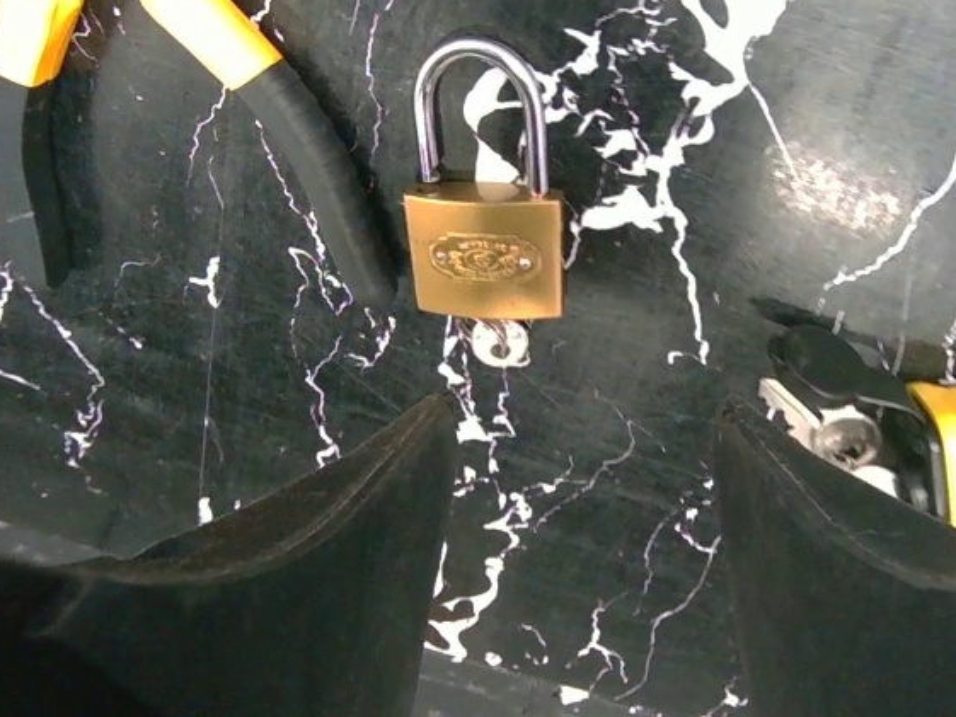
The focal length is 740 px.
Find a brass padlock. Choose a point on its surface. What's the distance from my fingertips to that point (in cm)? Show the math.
Where the fingertips would meet: pixel (551, 403), depth ≈ 14.9 cm
Brass padlock: pixel (486, 227), depth ≈ 17.0 cm
Forward = object depth - fingertip depth = 17.0 - 14.9 = 2.1 cm
Right of the fingertips ≈ -1.6 cm
Down from the fingertips ≈ -3.8 cm
Straight-line distance = sqrt(forward^2 + right^2 + down^2) = sqrt(2.1^2 + (-1.6)^2 + (-3.8)^2) = 4.6 cm
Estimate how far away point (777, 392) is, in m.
0.198
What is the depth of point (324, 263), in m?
0.192
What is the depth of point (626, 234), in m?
0.180
